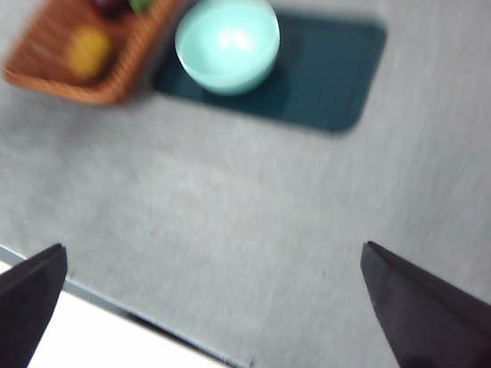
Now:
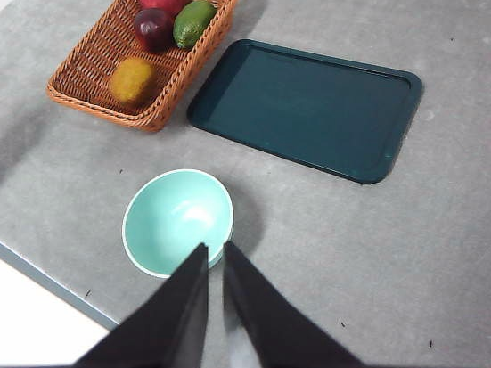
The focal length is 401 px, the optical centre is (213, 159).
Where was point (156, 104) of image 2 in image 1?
[117, 74]
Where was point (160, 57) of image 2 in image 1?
[117, 26]
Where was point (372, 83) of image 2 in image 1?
[336, 32]
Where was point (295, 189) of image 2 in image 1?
[268, 148]
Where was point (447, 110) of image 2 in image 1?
[412, 53]
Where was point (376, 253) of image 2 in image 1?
[351, 202]
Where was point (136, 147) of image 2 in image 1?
[104, 122]
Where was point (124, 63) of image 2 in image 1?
[79, 36]
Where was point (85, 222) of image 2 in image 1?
[61, 204]
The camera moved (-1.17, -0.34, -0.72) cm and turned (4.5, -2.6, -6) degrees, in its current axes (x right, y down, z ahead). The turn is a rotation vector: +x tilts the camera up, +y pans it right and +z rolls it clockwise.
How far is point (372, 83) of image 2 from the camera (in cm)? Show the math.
Same point in image 1: (336, 32)
Lens distortion: small
With the camera's turn undone = (336, 32) rotated by (-4.5, 2.6, 6) degrees = (364, 78)
Shift in x = 364 - 372 = -8 px, too small to triangulate
Depth by eye ≈ 50.5 cm
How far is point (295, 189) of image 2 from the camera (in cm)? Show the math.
Same point in image 1: (268, 148)
Lens distortion: small
With the camera's turn undone = (268, 148) rotated by (-4.5, 2.6, 6) degrees = (286, 186)
Shift in x = 286 - 295 = -9 px, too small to triangulate
Depth by eye ≈ 46.1 cm
